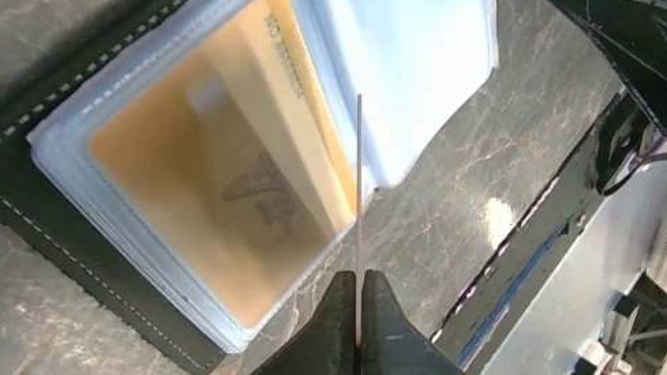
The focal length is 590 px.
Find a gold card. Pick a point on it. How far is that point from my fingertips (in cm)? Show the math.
Where the fingertips would meet: at (359, 277), depth: about 14.9 cm
Gold card: at (218, 150), depth: about 13.4 cm
Forward = object depth - fingertip depth = 13.4 - 14.9 = -1.5 cm
Right of the fingertips: about -3.2 cm
Down from the fingertips: about -3.1 cm
Total distance = sqrt(forward^2 + right^2 + down^2) = sqrt((-1.5)^2 + (-3.2)^2 + (-3.1)^2) = 4.7 cm
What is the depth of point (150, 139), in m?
0.119
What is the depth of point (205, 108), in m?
0.126
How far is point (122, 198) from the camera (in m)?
0.121
